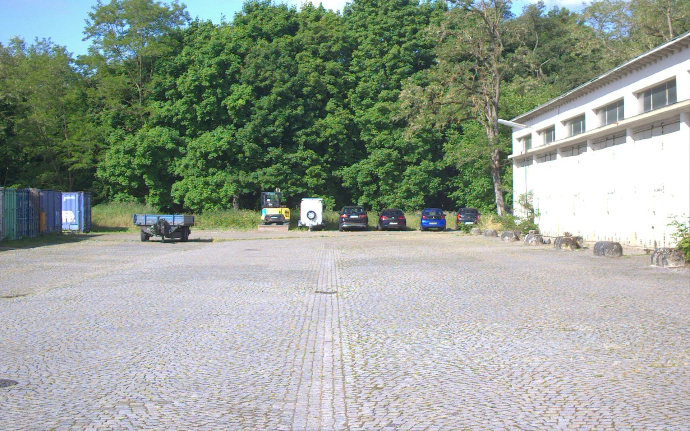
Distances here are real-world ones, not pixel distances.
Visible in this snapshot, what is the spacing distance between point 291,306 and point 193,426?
1205 cm

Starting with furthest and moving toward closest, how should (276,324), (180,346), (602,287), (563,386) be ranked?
(602,287) → (276,324) → (180,346) → (563,386)

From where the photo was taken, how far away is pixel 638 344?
13.0 m

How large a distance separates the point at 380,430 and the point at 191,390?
260cm

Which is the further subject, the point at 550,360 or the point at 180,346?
the point at 180,346

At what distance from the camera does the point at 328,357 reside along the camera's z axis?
13.3 m

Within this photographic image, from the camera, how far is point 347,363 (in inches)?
495

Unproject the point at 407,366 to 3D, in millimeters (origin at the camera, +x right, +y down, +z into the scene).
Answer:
(627, 1502, 11964)

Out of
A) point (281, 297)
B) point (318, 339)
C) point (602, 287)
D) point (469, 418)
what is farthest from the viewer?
point (281, 297)

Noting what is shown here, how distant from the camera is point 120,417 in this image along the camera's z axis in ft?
30.7

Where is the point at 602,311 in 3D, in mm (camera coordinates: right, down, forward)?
(3583, 1376, 17010)

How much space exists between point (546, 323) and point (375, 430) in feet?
24.8

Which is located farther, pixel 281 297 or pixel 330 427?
pixel 281 297

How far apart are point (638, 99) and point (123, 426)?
32.3 meters

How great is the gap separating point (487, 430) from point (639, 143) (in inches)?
1242

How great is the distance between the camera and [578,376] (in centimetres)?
1081

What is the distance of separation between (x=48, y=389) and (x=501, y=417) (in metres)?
4.19

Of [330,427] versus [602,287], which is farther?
[602,287]

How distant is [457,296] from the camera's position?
71.0ft

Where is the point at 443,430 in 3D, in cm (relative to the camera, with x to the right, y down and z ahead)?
(70, 152, 859)

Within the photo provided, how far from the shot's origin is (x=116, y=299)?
22.6 m

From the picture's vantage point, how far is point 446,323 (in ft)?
54.3

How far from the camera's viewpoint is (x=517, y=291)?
2181 centimetres
